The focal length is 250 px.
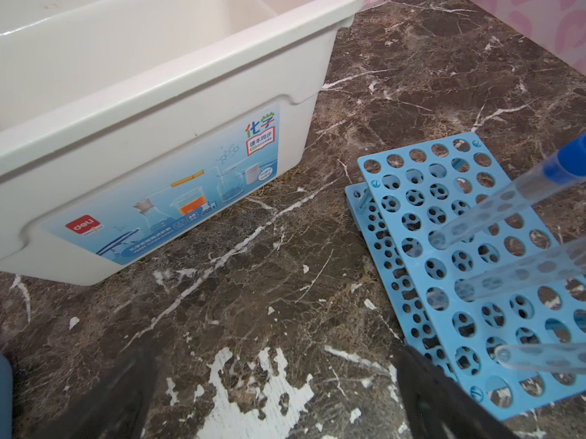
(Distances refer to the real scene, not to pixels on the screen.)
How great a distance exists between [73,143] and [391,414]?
28.2cm

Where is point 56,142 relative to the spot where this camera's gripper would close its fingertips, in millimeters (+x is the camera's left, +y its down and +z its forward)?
(99, -83, 9)

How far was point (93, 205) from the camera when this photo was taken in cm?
15.4

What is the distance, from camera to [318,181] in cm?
30.1

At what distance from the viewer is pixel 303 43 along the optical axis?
0.16m

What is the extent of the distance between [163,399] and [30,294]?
17.2 centimetres

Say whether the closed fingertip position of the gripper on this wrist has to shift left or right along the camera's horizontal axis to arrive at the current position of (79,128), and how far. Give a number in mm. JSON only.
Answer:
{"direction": "left", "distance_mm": 89}

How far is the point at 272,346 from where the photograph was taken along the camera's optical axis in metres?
0.22

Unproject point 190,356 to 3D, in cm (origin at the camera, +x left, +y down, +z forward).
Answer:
(9.3, 11.5, 21.6)

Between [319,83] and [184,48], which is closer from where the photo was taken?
[319,83]

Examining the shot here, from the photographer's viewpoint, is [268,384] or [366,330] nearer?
[268,384]

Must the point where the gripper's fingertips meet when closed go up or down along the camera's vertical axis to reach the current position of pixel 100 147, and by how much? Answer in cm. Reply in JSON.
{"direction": "up", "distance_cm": 8.7}

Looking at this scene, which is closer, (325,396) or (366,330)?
(325,396)

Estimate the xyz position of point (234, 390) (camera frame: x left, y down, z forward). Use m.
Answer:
(0.051, 0.137, 0.208)

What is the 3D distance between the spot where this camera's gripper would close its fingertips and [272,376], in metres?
0.14

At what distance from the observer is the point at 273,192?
0.29 meters

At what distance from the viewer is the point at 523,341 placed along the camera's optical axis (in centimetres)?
18.9

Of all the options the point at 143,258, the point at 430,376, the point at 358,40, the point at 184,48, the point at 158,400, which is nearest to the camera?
the point at 430,376

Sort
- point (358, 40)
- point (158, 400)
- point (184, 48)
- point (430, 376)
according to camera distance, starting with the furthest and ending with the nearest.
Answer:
point (358, 40) → point (184, 48) → point (158, 400) → point (430, 376)

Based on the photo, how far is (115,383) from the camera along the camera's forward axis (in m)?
0.07

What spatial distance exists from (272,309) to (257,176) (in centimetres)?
12.5

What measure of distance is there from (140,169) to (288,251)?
0.16 meters

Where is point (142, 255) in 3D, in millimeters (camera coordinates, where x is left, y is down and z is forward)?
(152, 34, 237)

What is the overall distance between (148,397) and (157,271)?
18.2cm

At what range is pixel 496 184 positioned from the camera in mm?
239

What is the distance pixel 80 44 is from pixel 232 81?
0.22 metres

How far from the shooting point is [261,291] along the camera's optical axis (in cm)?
24.4
